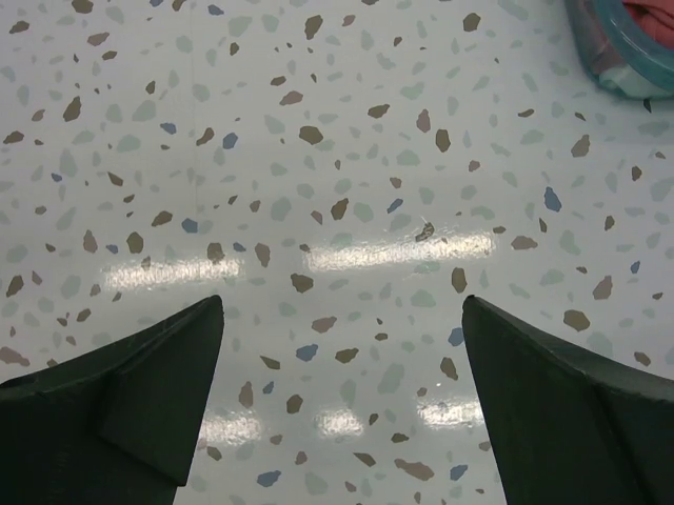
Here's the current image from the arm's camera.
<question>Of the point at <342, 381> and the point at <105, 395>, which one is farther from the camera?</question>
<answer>The farther one is the point at <342, 381>.</answer>
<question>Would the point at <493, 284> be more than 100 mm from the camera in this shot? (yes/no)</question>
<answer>Yes.</answer>
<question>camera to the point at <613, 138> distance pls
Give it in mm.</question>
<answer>Its depth is about 345 mm.</answer>
